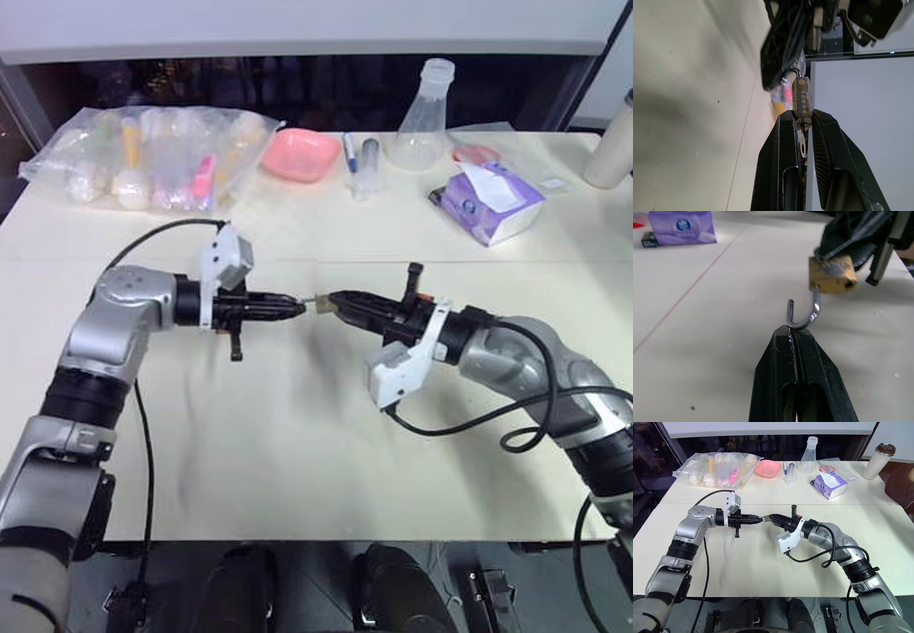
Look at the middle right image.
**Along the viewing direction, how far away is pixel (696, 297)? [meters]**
0.26 m

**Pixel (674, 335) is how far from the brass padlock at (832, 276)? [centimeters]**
19 cm

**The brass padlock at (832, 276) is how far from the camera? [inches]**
4 in

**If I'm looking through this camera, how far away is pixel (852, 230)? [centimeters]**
9 cm

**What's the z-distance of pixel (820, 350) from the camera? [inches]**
3 in

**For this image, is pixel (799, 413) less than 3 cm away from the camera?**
no

